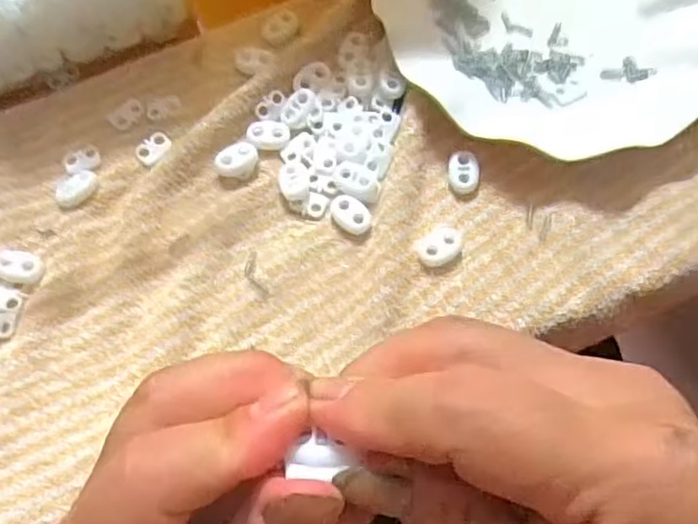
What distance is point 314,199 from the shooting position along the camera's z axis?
0.324 m

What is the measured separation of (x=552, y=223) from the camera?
321 millimetres

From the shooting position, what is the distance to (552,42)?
0.358 meters

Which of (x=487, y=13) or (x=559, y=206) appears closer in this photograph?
(x=559, y=206)

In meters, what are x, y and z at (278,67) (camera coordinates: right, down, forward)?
(-0.037, -0.104, 0.345)

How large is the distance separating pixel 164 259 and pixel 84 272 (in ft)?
0.125

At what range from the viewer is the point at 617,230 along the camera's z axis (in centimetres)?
32.0

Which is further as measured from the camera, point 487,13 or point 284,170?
point 487,13

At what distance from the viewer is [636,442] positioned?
118 millimetres

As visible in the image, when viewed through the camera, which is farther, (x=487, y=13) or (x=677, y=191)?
(x=487, y=13)

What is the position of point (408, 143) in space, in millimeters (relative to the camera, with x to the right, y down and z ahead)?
(30, -60, 328)

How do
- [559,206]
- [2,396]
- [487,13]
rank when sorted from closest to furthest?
[2,396] < [559,206] < [487,13]

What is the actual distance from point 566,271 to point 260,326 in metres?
0.149

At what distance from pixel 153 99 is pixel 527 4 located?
0.215 meters

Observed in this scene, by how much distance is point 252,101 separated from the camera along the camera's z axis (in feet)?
1.108

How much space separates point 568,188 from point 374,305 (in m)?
0.119

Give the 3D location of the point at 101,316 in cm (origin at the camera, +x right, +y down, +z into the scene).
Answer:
(-11.7, 2.6, 30.4)

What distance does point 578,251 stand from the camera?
315 millimetres

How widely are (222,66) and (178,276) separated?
12.5 centimetres

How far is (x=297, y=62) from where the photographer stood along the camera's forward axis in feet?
1.143

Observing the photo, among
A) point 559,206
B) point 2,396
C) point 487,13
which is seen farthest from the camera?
point 487,13

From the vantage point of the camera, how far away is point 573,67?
1.151 ft

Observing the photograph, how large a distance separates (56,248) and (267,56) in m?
0.148
